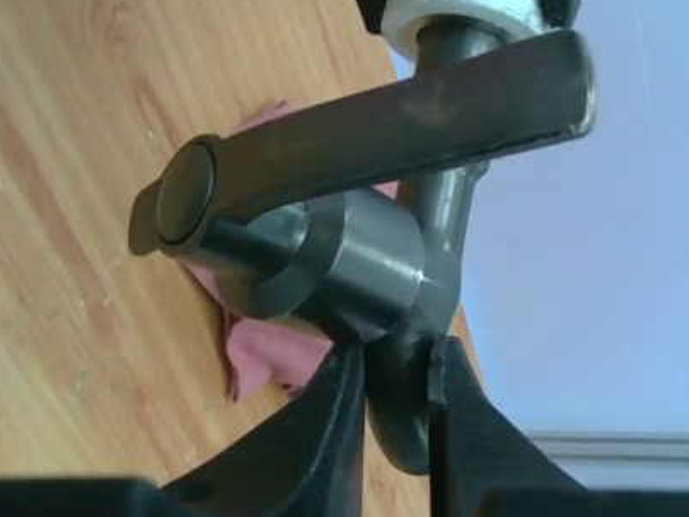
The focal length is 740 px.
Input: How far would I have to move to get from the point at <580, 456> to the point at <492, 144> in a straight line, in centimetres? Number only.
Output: 86.1
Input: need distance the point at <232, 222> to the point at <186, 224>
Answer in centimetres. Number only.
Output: 0.9
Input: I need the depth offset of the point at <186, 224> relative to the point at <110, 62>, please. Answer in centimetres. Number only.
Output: -27.2
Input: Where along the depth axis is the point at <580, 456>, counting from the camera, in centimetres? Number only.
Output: 87.7
